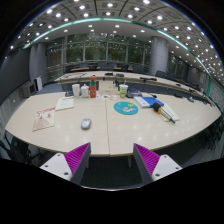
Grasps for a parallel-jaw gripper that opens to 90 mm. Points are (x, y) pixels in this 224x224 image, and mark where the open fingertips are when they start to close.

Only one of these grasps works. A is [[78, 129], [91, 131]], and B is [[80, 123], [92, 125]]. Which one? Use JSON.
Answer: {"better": "B", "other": "slips"}

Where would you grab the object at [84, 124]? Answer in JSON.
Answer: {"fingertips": [[80, 124], [92, 124]]}

